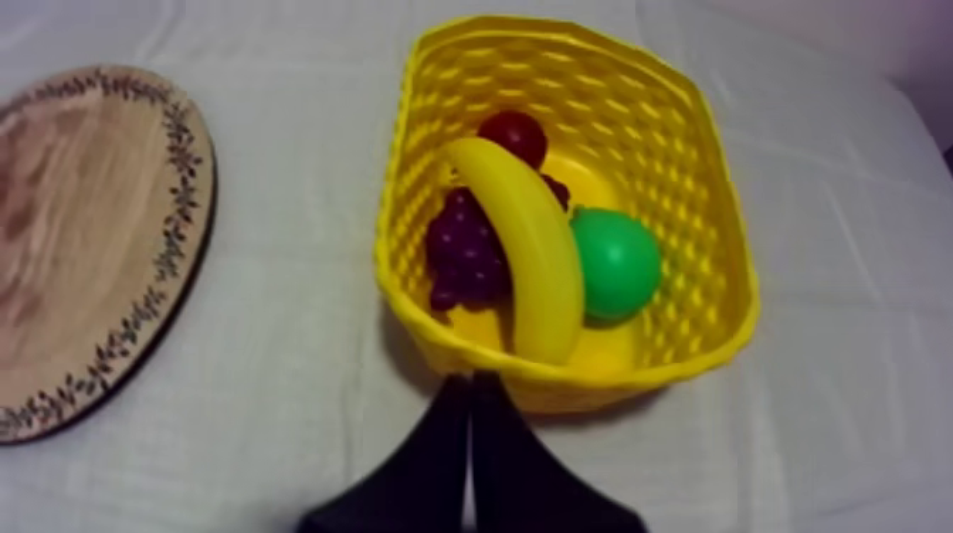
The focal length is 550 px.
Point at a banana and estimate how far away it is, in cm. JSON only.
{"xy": [518, 200], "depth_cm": 27.2}
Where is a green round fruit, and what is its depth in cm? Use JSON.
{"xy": [620, 255], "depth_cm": 29.2}
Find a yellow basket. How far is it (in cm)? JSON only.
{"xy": [620, 109], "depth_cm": 34.8}
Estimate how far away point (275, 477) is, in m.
0.255
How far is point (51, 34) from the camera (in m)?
0.373
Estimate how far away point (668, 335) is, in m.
0.300
